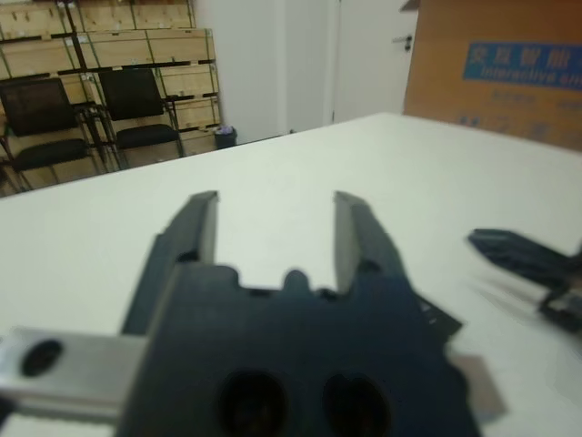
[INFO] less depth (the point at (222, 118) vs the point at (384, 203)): The point at (384, 203)
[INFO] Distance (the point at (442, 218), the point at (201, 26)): 8.7 feet
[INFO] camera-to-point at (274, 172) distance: 1.7 feet
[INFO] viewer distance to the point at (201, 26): 7.4 feet
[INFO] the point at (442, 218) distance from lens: 1.1 feet
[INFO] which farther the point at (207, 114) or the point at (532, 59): The point at (207, 114)
